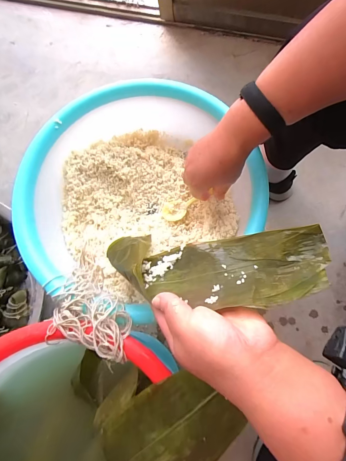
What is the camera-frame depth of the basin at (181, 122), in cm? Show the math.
Opposite edges: (12, 228), (260, 151)
Actual size parallel to the image plane ≈ 42.9 cm
Size in the image = √((260 - 12)² + (228 - 151)²) = 260 px
Focal length ≈ 280 px
Depth = focal length × actual size / size in the image = 280 × 42.9 / 260 = 46.2 cm
